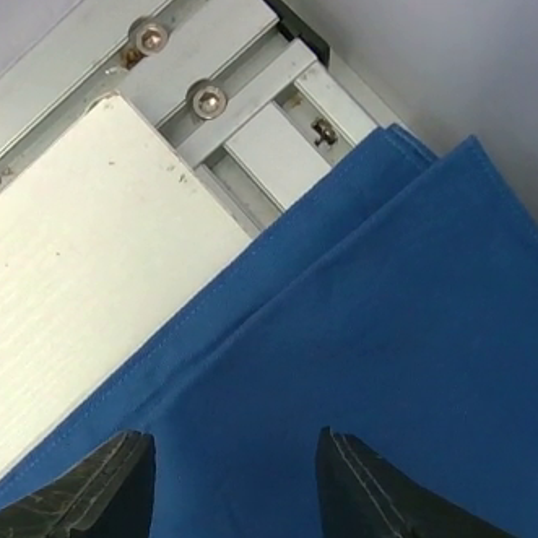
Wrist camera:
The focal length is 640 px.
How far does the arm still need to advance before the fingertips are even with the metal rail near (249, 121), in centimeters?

It's 10.1 centimeters.

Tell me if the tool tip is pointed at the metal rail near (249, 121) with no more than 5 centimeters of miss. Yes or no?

Yes.

